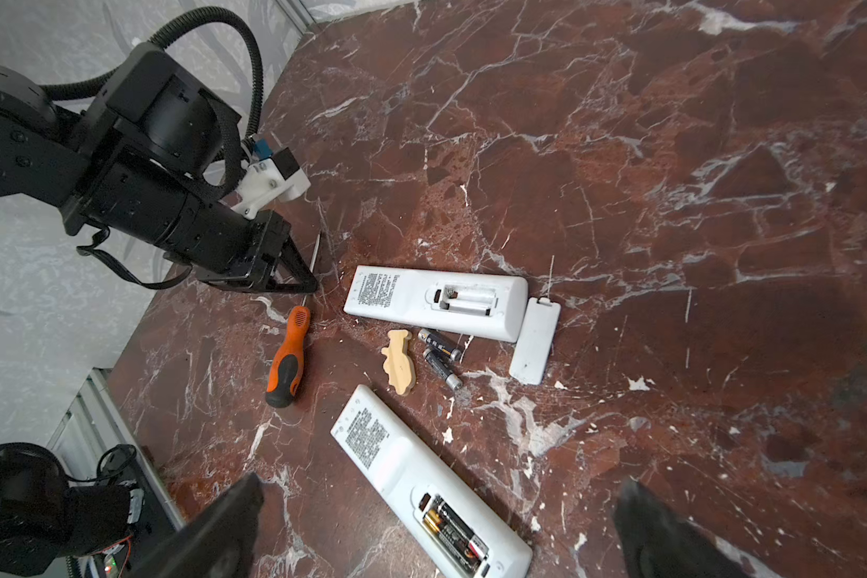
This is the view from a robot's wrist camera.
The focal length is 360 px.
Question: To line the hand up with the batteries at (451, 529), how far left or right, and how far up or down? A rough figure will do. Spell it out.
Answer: fifteen millimetres to the right; one hundred fifty-seven millimetres down

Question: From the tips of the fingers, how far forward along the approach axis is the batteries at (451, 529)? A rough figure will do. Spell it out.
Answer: eighty-seven millimetres

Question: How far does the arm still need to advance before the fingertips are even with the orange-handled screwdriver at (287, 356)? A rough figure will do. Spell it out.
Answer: two hundred forty-three millimetres

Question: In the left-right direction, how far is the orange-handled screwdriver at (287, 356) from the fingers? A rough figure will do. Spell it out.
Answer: one hundred forty-six millimetres to the left

